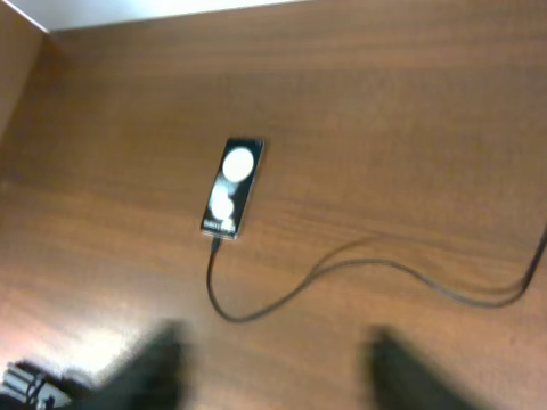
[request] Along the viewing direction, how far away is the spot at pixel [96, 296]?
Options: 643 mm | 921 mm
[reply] 643 mm
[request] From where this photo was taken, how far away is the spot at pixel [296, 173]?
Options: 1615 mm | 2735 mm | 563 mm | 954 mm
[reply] 563 mm
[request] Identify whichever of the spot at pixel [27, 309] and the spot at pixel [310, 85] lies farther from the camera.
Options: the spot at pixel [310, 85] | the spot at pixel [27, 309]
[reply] the spot at pixel [27, 309]
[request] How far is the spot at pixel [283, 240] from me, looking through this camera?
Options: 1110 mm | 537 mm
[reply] 537 mm
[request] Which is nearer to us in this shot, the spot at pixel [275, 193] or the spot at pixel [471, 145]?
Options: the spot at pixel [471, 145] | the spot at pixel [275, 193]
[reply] the spot at pixel [471, 145]
